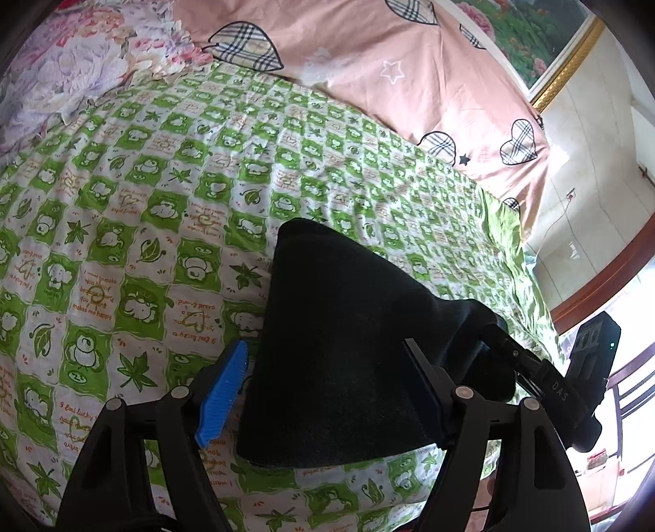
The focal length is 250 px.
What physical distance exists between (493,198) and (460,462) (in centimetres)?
92.6

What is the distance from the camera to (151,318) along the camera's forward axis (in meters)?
0.14

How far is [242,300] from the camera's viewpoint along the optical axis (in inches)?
7.53

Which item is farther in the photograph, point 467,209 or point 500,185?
point 500,185

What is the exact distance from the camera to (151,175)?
200 millimetres

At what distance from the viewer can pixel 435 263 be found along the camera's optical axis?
15.06 inches

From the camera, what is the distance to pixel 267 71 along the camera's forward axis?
394 mm

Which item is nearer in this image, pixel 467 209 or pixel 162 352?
pixel 162 352

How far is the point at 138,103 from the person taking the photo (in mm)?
224

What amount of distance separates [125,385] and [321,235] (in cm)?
16.7

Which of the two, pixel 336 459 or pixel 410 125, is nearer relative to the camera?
pixel 336 459

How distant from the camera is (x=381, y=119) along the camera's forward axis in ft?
1.69

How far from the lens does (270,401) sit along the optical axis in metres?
0.11

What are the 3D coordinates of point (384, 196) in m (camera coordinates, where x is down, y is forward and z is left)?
(-0.134, 0.411, -0.107)

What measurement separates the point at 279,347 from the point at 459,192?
2.280 feet

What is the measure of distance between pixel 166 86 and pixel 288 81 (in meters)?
0.26

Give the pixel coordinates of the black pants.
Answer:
(348,348)

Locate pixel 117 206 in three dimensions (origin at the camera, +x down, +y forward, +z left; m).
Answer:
(-0.062, 0.168, 0.186)

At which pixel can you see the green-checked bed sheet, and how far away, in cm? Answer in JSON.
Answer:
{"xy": [143, 205], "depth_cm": 18.3}
